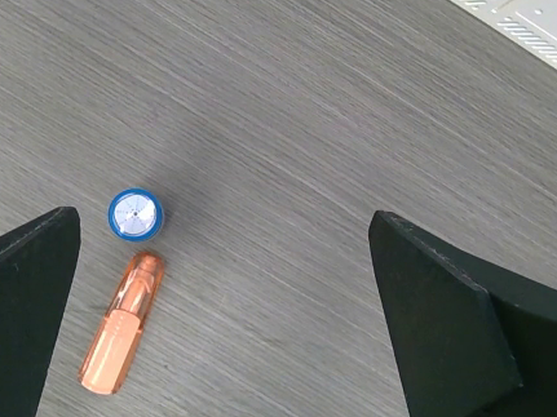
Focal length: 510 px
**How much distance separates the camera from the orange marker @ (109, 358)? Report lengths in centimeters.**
Roughly 29.8 cm.

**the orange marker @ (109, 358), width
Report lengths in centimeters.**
Roughly 2.3 cm.

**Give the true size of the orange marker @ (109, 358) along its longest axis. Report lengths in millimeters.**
Roughly 86 mm.

